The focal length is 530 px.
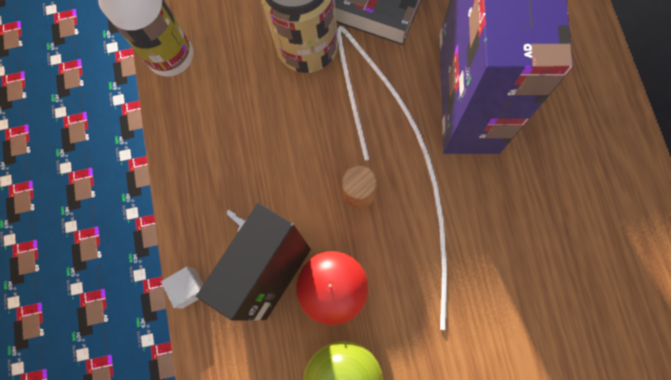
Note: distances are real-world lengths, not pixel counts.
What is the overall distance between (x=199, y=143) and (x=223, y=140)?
3.0 centimetres

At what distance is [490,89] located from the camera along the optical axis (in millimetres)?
455

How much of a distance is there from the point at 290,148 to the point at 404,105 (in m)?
0.148

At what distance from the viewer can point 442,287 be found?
59.3cm

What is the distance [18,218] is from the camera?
1.475 metres

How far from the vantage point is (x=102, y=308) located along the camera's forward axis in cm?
140.7

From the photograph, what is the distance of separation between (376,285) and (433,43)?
1.012ft

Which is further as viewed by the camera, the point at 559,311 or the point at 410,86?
the point at 410,86

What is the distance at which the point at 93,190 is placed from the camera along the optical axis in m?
1.485

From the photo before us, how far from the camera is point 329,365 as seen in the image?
0.517m

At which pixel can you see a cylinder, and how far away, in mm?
[359,187], 571 mm

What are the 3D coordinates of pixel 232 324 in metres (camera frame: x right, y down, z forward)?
(-0.116, 0.151, 0.599)

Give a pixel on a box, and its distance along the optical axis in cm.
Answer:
(498,68), 41.7 cm

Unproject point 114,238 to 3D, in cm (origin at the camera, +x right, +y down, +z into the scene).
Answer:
(-60.2, 13.3, 145.0)

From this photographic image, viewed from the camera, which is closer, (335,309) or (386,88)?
(335,309)

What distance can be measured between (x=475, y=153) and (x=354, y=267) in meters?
0.206

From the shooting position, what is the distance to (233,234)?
2.044 feet

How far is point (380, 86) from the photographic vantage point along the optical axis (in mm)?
658

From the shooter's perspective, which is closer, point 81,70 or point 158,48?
point 158,48
